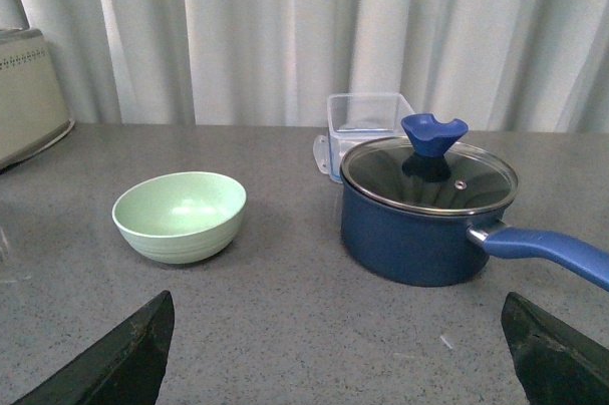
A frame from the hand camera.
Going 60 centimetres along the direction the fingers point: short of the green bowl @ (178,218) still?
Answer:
nope
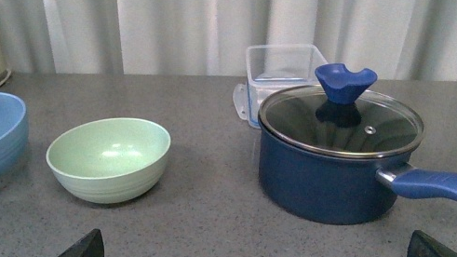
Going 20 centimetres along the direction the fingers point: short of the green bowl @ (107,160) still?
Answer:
yep
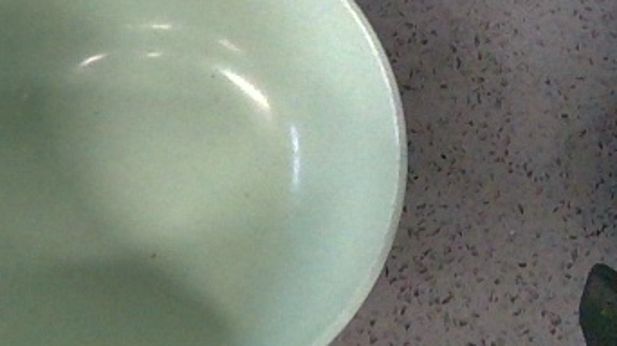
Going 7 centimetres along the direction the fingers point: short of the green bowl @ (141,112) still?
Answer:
yep
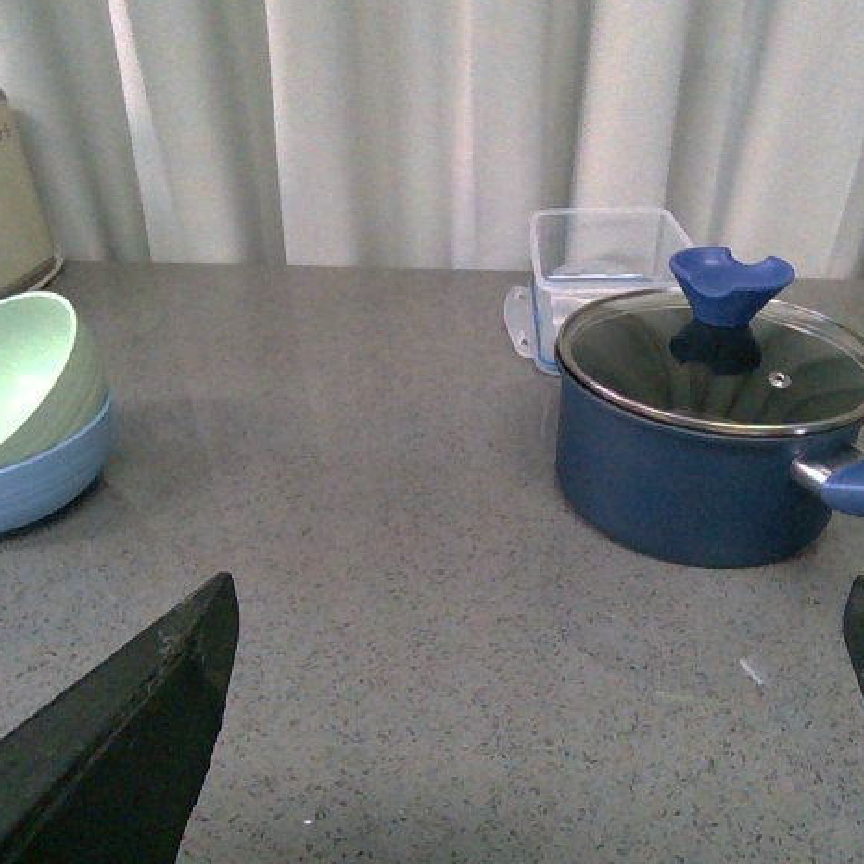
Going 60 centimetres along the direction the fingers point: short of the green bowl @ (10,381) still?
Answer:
nope
